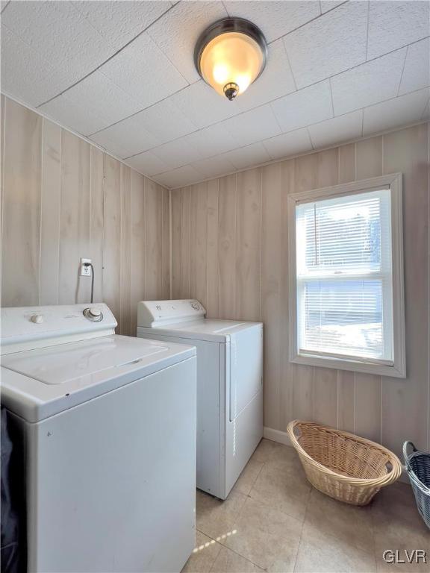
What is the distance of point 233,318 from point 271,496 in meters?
1.24

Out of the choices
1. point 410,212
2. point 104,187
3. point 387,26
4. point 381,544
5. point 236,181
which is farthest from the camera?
point 236,181

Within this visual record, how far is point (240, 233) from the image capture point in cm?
216

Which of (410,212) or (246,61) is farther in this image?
(410,212)

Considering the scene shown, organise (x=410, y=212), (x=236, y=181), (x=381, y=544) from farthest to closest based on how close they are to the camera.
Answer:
(x=236, y=181)
(x=410, y=212)
(x=381, y=544)

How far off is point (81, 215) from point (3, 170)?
0.47 metres

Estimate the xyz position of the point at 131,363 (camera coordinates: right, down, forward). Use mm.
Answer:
(-309, 287, 882)

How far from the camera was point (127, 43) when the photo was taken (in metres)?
1.05

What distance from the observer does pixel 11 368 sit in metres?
0.83

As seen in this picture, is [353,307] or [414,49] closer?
[414,49]

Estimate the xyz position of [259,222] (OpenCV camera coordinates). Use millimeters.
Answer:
(389, -560, 2082)

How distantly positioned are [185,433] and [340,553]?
0.97 m

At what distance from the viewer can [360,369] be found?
1.68 metres

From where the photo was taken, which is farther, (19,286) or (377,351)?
(377,351)

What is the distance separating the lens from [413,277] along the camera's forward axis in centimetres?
156

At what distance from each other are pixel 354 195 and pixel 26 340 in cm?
220

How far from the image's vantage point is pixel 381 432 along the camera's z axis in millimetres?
1629

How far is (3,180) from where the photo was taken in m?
1.31

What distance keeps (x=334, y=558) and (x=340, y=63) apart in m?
2.35

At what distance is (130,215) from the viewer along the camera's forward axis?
2086 millimetres

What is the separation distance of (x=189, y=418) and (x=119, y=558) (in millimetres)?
461

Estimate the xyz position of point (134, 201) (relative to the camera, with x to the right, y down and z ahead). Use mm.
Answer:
(-721, -762, 2135)

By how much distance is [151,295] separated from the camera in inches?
90.3
